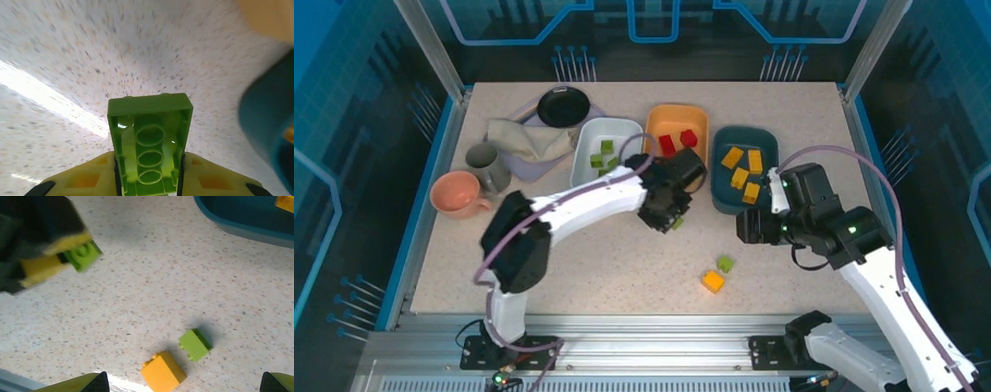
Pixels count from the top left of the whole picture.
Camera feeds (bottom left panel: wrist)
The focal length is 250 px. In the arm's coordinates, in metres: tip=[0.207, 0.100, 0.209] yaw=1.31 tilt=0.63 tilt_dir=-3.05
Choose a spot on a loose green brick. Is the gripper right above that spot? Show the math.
Loose green brick: pixel (195, 344)
Going straight down, the gripper lands at: (225, 344)
Error right in the image ≈ -0.029 m
Error up in the image ≈ 0.001 m
Image right, in the arm's axes = (cos(yaw), sin(yaw)) = (cos(1.31), sin(1.31)) = (0.258, 0.966)
Image up, in the arm's axes = (-sin(yaw), cos(yaw)) = (-0.966, 0.258)
Move = error right × image right + error up × image up = -0.029 × (0.258, 0.966) + 0.001 × (-0.966, 0.258) = (-0.008, -0.028) m
Goal = tip + move = (0.207, 0.100) + (-0.008, -0.028) = (0.199, 0.072) m
Length of the move = √((-0.008)² + (-0.028)²) = 0.029 m
Lined up (within 0.02 m)? 0.029 ≥ 0.02, so no
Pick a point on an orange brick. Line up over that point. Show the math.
Orange brick: pixel (162, 374)
Going straight down, the gripper lands at: (225, 344)
Error right in the image ≈ -0.067 m
Error up in the image ≈ -0.031 m
Image right, in the arm's axes = (cos(yaw), sin(yaw)) = (cos(1.31), sin(1.31)) = (0.258, 0.966)
Image up, in the arm's axes = (-sin(yaw), cos(yaw)) = (-0.966, 0.258)
Move = error right × image right + error up × image up = -0.067 × (0.258, 0.966) + (-0.031) × (-0.966, 0.258) = (0.013, -0.073) m
Goal = tip + move = (0.207, 0.100) + (0.013, -0.073) = (0.220, 0.027) m
Length of the move = √(0.013² + (-0.073)²) = 0.074 m
Lined up before the move (within 0.02 m)? 0.074 ≥ 0.02, so no
